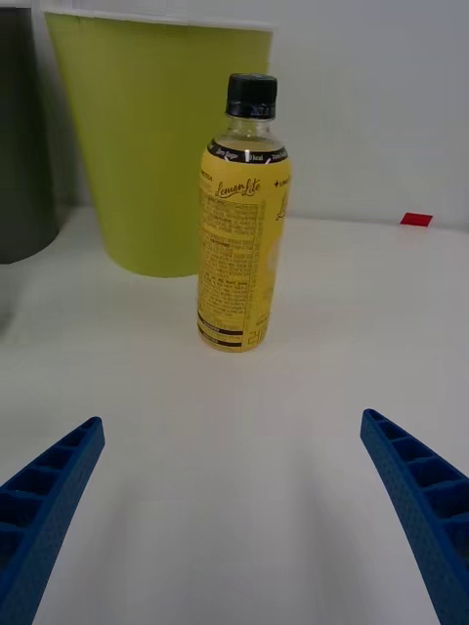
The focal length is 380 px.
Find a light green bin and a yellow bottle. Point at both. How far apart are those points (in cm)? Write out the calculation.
Light green bin: at (142, 113), depth ~ 31.4 cm
Yellow bottle: at (244, 183), depth ~ 24.2 cm
Offset in the image plane ~ 11.6 cm
Depth offset = 31.4 - 24.2 = 7.2 cm
Distance = sqrt(offset in the image plane**2 + depth offset**2) = sqrt(11.6**2 + 7.2**2) = 13.7 cm
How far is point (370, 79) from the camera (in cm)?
45.5
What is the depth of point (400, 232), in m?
0.556
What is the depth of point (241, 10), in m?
0.411
